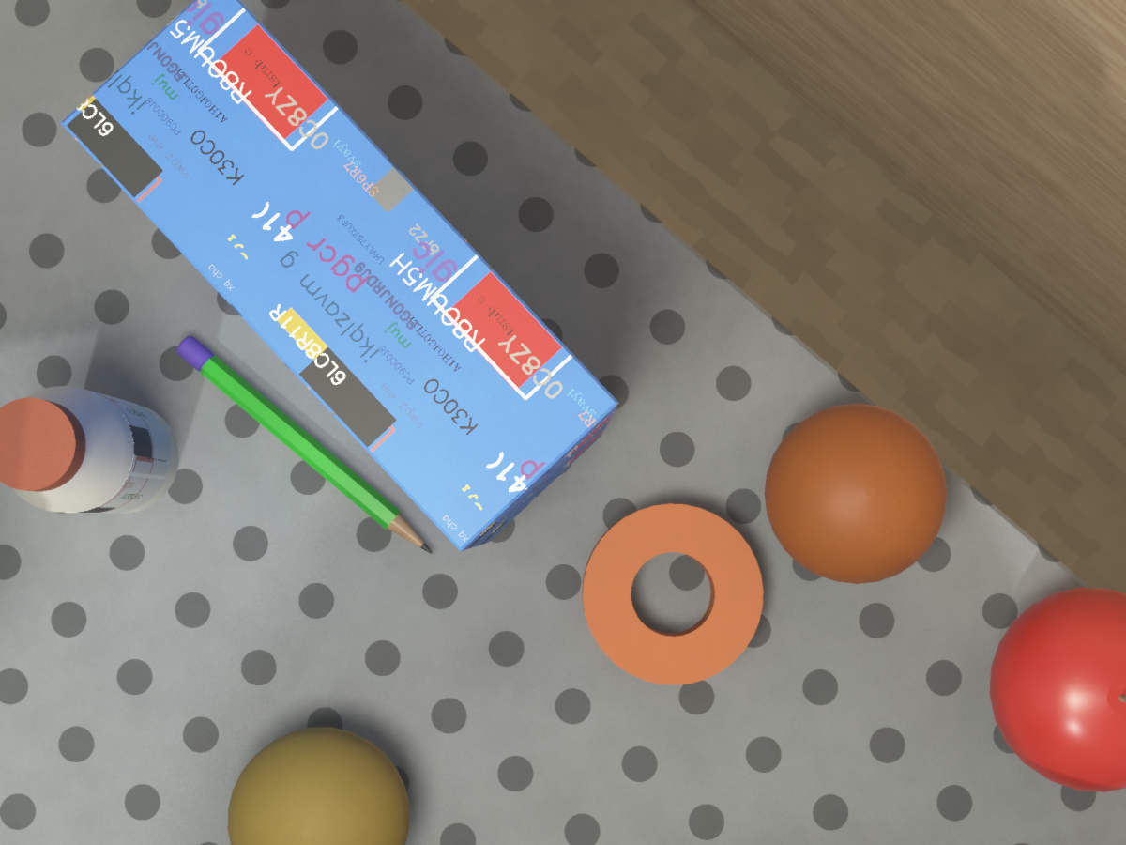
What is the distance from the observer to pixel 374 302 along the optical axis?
501 millimetres

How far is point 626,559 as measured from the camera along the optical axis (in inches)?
26.87

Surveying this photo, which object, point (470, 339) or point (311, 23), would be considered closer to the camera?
point (470, 339)

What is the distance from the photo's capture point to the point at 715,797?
0.70 meters

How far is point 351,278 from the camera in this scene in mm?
502

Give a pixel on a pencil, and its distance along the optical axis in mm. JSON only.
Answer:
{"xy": [297, 439], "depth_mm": 695}

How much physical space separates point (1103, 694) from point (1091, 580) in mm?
761

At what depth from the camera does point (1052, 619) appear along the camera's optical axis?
25.56 inches

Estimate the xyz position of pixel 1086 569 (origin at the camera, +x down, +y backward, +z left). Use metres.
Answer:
(0.112, -1.362, -0.398)

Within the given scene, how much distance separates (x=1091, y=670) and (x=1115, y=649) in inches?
0.46

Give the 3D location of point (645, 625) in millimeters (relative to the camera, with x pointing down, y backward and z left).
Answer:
(77, -681, -31)

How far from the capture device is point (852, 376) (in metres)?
1.37

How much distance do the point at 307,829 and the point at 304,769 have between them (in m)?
0.02

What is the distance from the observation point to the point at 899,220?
1.38 m

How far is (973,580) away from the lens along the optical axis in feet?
2.30

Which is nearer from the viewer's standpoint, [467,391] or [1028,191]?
[467,391]

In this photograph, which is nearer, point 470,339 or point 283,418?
point 470,339

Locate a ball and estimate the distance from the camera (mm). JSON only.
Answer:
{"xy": [856, 493], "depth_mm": 636}

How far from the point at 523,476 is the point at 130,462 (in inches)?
7.42
